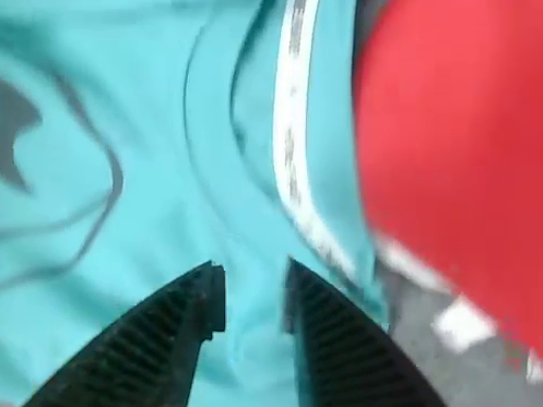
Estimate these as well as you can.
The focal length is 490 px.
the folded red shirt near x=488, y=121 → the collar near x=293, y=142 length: 6.1cm
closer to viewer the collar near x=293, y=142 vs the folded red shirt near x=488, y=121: The folded red shirt
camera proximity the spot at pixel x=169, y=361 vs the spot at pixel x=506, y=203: The spot at pixel x=169, y=361
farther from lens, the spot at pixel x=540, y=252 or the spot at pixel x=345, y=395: The spot at pixel x=540, y=252
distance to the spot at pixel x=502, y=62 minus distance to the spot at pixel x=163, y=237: -5.8cm
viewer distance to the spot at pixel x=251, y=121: 18.0cm
